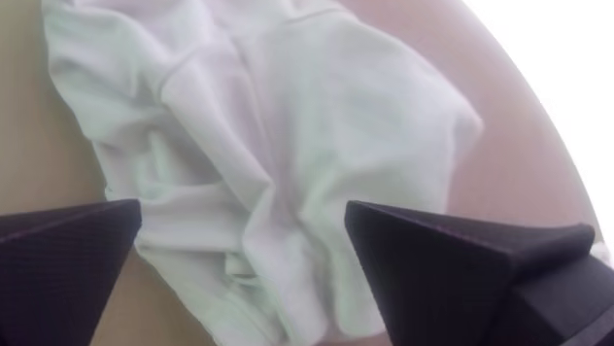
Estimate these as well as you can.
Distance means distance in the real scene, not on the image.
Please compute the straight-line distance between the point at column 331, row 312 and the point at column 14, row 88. 26.8 centimetres
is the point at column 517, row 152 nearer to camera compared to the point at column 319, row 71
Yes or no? No
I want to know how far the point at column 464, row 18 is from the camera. 30.2 centimetres
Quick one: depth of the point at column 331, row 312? 16.6 centimetres
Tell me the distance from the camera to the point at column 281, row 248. 15.9 centimetres
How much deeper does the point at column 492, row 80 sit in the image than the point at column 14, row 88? 12.3 centimetres
